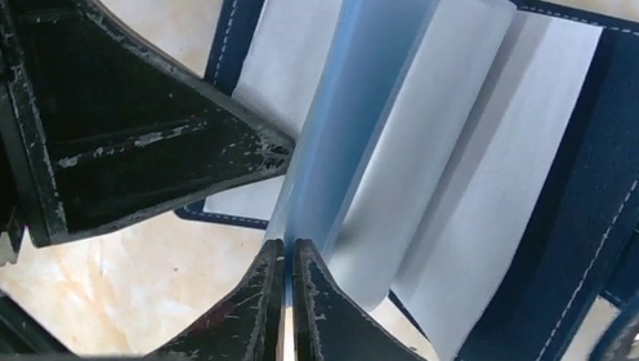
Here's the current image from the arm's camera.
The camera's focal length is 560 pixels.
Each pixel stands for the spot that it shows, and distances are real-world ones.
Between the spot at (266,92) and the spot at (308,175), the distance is five centimetres.
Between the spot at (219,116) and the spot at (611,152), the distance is eleven centimetres.
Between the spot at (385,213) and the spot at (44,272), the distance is twenty-three centimetres.
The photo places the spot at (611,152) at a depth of fourteen centimetres.
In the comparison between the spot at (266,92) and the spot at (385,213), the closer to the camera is the spot at (385,213).
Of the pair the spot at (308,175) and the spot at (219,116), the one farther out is the spot at (219,116).
